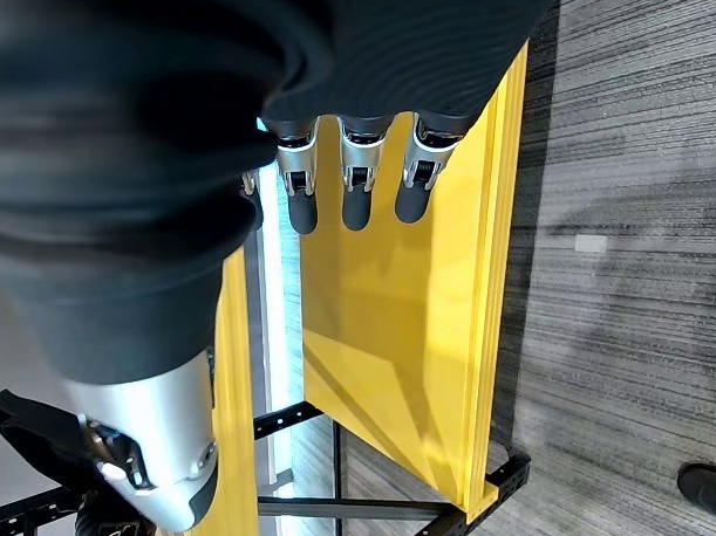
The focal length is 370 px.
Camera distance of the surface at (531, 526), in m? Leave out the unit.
0.60
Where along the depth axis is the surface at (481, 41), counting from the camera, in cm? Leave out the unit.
7
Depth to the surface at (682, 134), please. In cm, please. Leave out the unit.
43
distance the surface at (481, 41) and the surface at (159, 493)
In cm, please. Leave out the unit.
11
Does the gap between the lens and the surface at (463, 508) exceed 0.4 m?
Yes
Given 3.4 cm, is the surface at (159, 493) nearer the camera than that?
No
